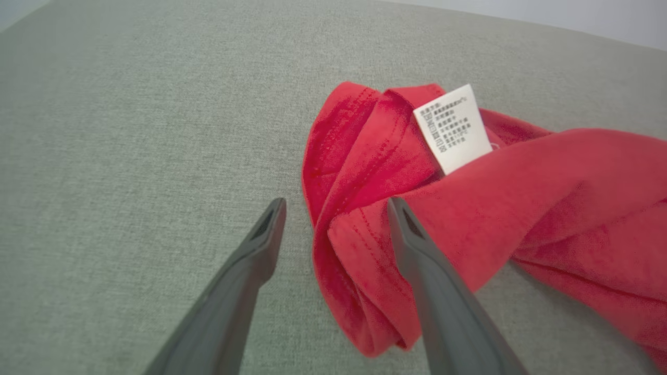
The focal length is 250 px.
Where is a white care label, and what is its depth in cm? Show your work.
Pixel: (448, 117)
Edges: (440, 97), (472, 160)
Size in the image = √((472 − 440)² + (160 − 97)²) = 71 px
Physical size ≈ 3.3 cm
Depth = focal length × physical size / size in the image = 250 × 3.3 / 71 = 11.6 cm
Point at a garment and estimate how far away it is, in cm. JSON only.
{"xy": [554, 204], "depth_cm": 10.2}
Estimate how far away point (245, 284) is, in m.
0.070
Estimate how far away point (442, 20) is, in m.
0.276
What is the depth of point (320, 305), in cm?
11.8
